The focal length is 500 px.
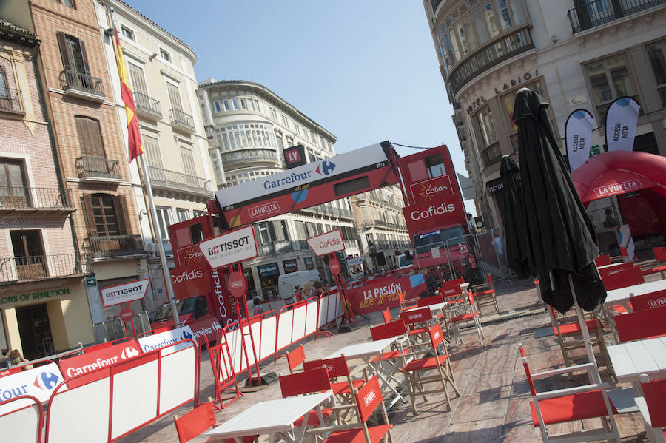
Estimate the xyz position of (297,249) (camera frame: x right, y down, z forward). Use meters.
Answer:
(-3.20, 2.56, 45.88)

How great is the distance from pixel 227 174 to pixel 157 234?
95.4ft

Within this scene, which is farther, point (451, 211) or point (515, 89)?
point (515, 89)

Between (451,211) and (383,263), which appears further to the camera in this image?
(383,263)

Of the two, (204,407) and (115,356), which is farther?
(115,356)

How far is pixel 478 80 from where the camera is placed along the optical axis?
21.1 meters

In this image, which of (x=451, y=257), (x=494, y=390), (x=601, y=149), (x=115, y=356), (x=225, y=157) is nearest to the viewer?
(x=494, y=390)

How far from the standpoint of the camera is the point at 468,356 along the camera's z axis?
336 inches

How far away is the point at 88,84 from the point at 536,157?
27155mm

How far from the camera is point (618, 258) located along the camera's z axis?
1146 centimetres

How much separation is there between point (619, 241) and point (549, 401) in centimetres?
1203

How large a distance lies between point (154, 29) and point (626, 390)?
114 feet

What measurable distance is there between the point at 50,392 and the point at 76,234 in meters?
16.2

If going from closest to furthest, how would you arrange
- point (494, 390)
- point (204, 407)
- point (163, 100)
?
point (204, 407) < point (494, 390) < point (163, 100)

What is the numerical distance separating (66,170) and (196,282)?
1200 centimetres

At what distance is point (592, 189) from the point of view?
1254cm

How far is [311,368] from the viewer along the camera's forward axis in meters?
5.58

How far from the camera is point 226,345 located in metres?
9.29

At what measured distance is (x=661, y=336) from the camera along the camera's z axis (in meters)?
4.23

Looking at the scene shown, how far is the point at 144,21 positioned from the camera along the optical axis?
1253 inches

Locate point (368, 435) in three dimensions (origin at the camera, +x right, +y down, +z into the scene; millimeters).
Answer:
(289, 1765, 4141)

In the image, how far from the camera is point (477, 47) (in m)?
20.8

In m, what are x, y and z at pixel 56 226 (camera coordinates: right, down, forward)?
(-12.87, 0.24, 23.44)
